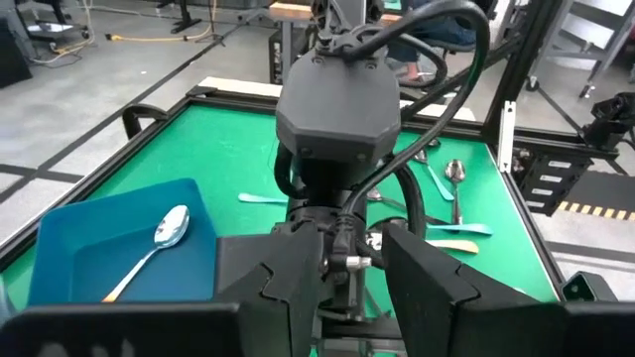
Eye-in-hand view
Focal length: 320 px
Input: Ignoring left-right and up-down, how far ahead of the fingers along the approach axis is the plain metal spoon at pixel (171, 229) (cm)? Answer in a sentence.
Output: Measured along the approach axis, the fingertips are short of the plain metal spoon at pixel (171, 229) by 29.3cm.
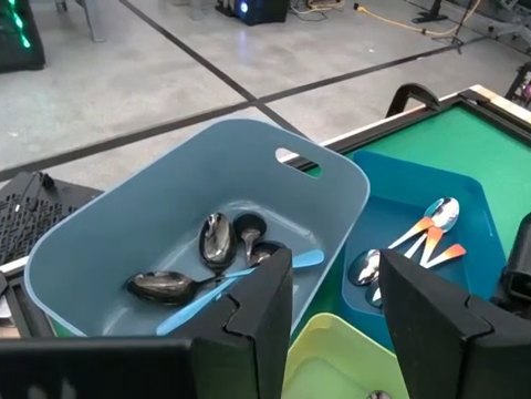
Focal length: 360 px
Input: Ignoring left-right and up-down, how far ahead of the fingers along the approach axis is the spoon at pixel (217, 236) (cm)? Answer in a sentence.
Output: Measured along the approach axis, the fingertips are short of the spoon at pixel (217, 236) by 26.1cm.
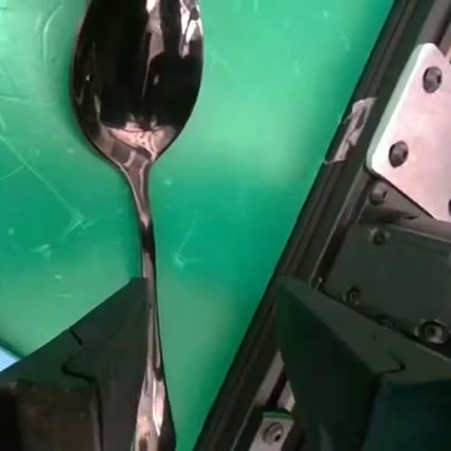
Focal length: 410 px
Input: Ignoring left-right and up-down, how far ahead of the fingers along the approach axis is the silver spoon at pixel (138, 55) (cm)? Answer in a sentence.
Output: Measured along the approach axis, the fingertips are short of the silver spoon at pixel (138, 55) by 3.2cm.
